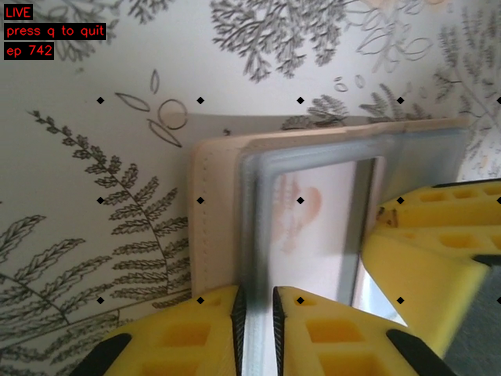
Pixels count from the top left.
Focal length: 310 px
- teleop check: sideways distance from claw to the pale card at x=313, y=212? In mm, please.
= right by 17
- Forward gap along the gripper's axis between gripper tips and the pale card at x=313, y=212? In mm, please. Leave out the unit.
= 15
